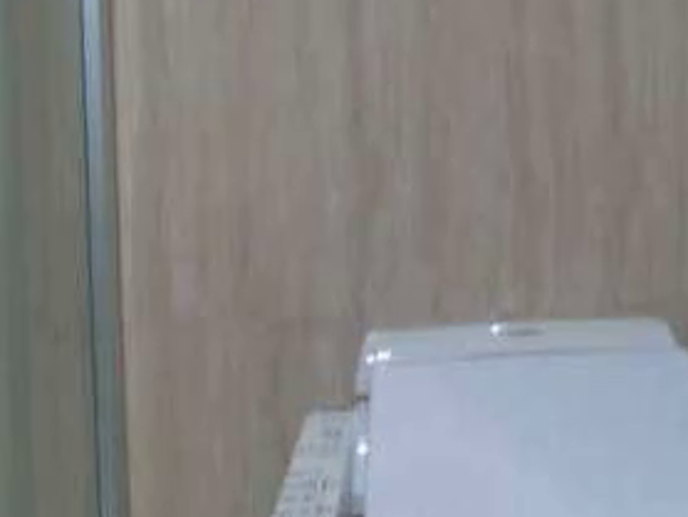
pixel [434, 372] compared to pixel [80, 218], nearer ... pixel [434, 372]
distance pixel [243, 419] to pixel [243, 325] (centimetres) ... 11
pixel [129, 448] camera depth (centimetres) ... 133
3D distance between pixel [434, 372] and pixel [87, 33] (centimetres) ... 69
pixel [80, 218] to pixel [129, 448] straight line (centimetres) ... 28
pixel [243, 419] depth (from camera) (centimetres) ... 131
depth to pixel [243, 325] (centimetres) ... 131
